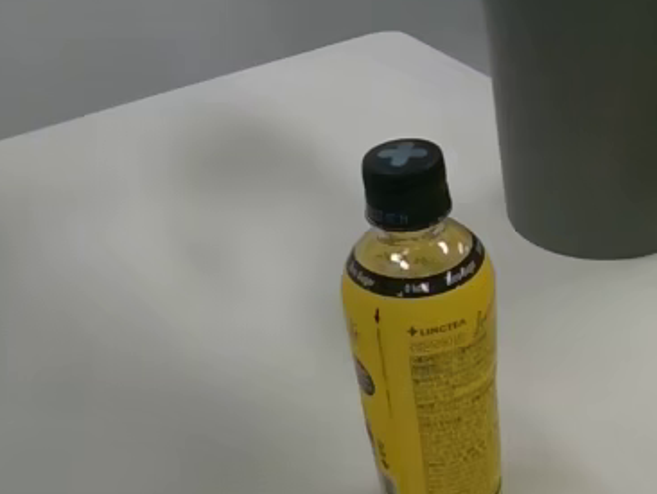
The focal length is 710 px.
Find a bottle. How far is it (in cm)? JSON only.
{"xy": [419, 308], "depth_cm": 26.1}
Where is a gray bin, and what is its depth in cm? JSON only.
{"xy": [620, 42], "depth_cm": 41.7}
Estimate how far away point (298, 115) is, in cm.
80.9
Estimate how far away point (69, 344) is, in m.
0.524
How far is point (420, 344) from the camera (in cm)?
26.9
